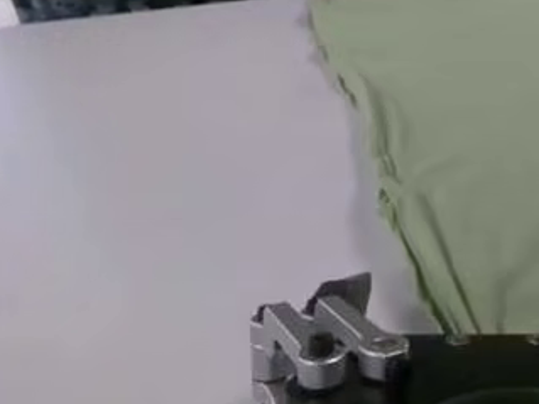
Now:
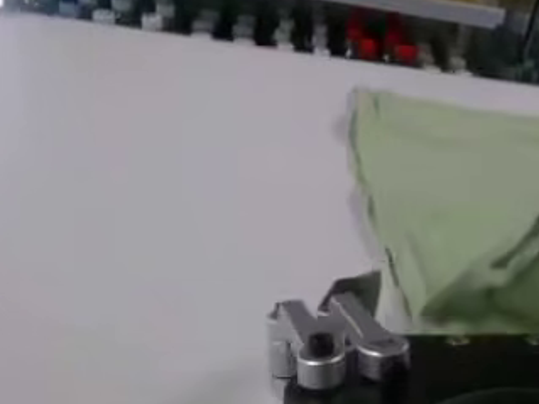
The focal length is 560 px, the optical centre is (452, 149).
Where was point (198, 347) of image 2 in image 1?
[191, 214]
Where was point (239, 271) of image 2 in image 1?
[215, 163]
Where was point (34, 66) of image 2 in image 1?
[23, 65]
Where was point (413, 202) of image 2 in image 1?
[357, 87]
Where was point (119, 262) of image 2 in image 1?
[120, 177]
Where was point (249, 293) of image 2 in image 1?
[225, 175]
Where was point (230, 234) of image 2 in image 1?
[205, 141]
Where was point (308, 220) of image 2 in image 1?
[268, 119]
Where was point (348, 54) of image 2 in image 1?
hidden
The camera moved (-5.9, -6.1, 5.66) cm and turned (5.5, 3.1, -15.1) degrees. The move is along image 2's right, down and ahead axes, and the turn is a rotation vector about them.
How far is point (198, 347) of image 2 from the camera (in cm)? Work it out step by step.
Same point in image 1: (191, 214)
Lens distortion: small
With the camera's turn undone = (191, 214) rotated by (-5.5, -3.1, 15.1) degrees = (135, 194)
Shift in y = 194 - 347 = -153 px
Pixels from centre = 194 - 149 = 45 px
Depth = (focal length * move down - pixels from centre * move ahead) / shift = (560 * (-6.1) - 45 * 5.66) / (-153) = (-3416 - 254.7) / (-153) = -3670.7 / (-153) = 24.0 cm
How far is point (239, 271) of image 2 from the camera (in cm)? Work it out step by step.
Same point in image 1: (215, 163)
Lens distortion: small
With the camera's turn undone = (215, 163) rotated by (-5.5, -3.1, 15.1) degrees = (176, 149)
Shift in y = 149 - 271 = -122 px
Pixels from centre = 149 - 149 = 0 px
Depth = (focal length * move down - pixels from centre * move ahead) / shift = (560 * (-6.1) - 0 * 5.66) / (-122) = (-3416 - 0) / (-122) = -3416 / (-122) = 28.0 cm
